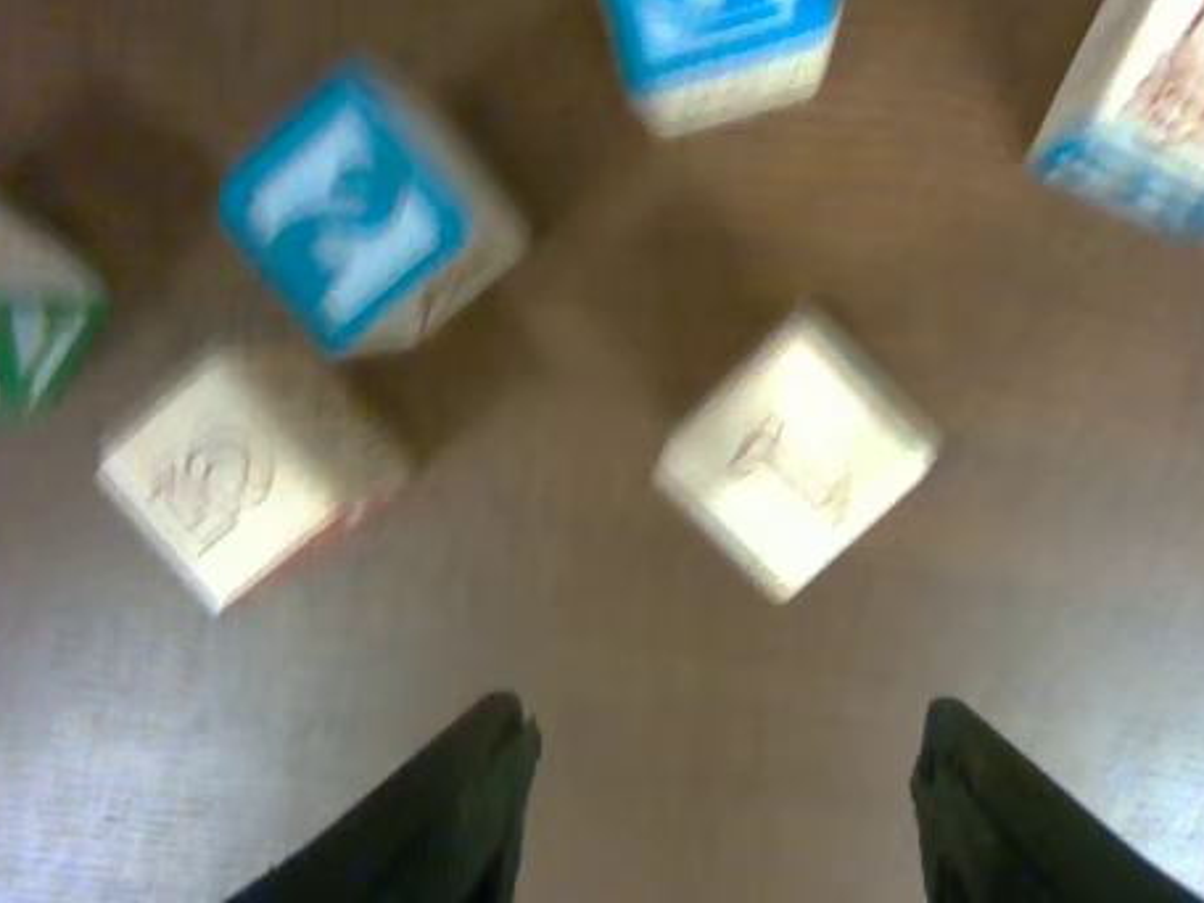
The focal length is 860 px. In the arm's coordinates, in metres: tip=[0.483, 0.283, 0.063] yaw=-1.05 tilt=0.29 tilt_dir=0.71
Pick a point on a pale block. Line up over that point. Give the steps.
Pale block: pixel (796, 450)
Spot straight below the gripper: (740, 556)
Offset right in the image ≈ 0.009 m
Offset up in the image ≈ 0.026 m
Image right, in the arm's axes = (cos(yaw), sin(yaw)) = (cos(-1.05), sin(-1.05)) = (0.498, -0.867)
Image up, in the arm's axes = (-sin(yaw), cos(yaw)) = (0.867, 0.498)
Move = offset right × image right + offset up × image up = 0.009 × (0.498, -0.867) + 0.026 × (0.867, 0.498) = (0.027, 0.005) m
New position = tip + move = (0.483, 0.283) + (0.027, 0.005) = (0.510, 0.288) m
Length of the move = √(0.027² + 0.005²) = 0.027 m
Lined up before moving (within 0.02 m)? 0.027 ≥ 0.02, so no
